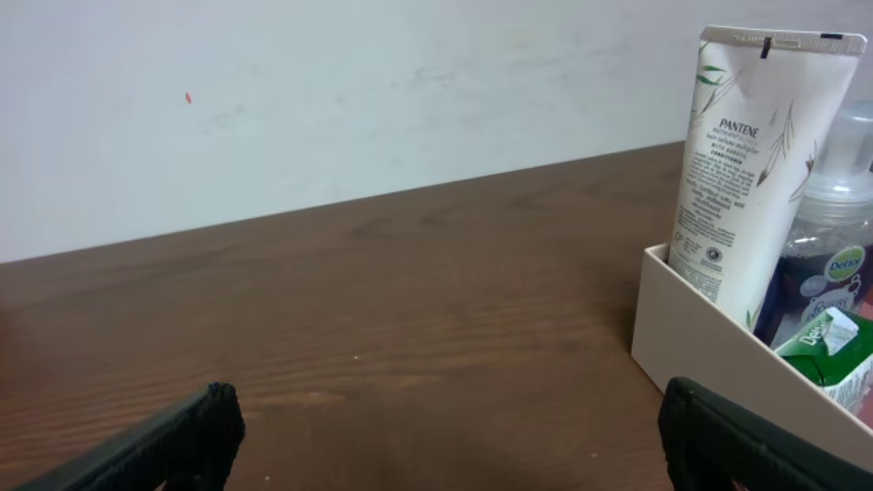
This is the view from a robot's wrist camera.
After spinning the image a half circle, would the white tube near x=774, y=74 lie left or right of centre?
Options: right | left

left

Nudging the small green packet near x=828, y=349 so it sits nearer the image's vertical centre line means moving it which way, right or left?
Options: right | left

left

